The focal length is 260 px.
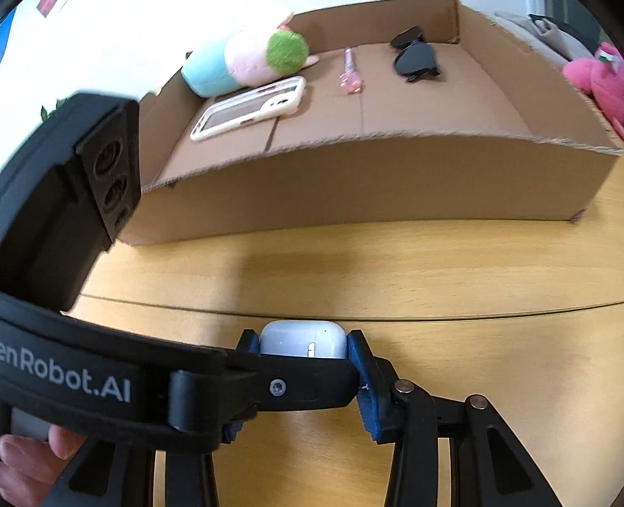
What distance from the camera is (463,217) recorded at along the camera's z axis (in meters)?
0.152

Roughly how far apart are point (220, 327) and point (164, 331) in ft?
0.210

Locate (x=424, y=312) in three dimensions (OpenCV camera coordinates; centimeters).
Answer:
(6.6, 3.4, 14.0)

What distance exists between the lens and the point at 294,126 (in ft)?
0.820

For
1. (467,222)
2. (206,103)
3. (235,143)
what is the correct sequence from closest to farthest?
(467,222), (235,143), (206,103)

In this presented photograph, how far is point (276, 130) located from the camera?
25.8 cm

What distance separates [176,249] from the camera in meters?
0.227

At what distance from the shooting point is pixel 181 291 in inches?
7.98

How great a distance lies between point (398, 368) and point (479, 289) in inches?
2.72

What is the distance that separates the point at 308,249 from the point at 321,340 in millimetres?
78

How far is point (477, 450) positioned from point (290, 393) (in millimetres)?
65

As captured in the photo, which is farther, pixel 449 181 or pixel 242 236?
pixel 242 236

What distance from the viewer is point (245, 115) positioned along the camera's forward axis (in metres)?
0.286

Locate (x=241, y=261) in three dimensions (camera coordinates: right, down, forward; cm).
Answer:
(-5.5, 0.6, 19.7)

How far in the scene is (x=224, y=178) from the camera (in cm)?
12.5

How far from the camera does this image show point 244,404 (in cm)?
6.4

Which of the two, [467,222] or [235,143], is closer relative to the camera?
[467,222]

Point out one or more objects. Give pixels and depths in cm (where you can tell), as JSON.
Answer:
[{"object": "cardboard box", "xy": [388, 181], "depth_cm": 12.4}, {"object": "white earbud case", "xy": [304, 339]}]
